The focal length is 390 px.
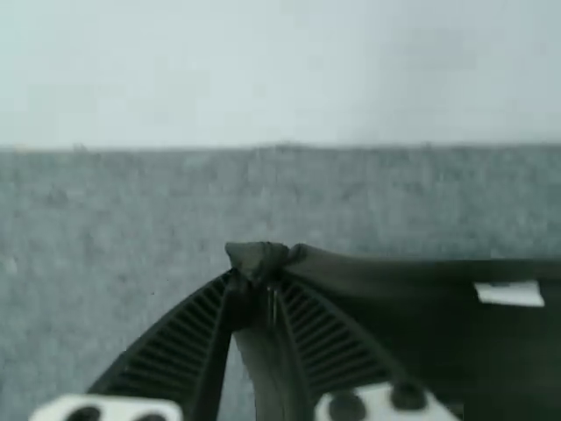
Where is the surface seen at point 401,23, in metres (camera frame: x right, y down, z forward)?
(0.072, -0.110, 0.232)

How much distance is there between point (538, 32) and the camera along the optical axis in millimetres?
226

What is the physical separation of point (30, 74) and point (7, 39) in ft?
0.093

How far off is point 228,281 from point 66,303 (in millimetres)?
177

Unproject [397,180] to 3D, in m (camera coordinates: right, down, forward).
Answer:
(0.083, -0.022, 0.278)

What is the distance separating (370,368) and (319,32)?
0.212 metres

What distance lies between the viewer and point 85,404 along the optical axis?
72 millimetres

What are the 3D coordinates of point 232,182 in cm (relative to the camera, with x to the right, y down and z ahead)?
(-3.4, -2.1, 29.4)

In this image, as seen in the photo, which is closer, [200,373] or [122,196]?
[200,373]

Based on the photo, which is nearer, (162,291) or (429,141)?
(162,291)

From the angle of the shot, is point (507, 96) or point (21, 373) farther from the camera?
point (507, 96)

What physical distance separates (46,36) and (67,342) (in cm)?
20.0

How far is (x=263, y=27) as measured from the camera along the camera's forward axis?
9.58 inches

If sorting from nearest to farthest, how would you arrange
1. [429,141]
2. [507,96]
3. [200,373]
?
[200,373] → [507,96] → [429,141]

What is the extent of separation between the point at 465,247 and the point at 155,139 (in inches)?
9.73

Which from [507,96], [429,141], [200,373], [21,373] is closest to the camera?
[200,373]

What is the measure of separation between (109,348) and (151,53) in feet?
0.621

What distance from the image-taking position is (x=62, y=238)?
0.282 meters

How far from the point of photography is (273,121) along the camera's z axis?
0.299 m

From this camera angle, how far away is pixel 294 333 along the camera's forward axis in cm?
10.0

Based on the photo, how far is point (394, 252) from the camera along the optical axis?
0.244 meters

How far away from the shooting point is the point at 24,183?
32.1 cm

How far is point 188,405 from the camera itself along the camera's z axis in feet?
0.254
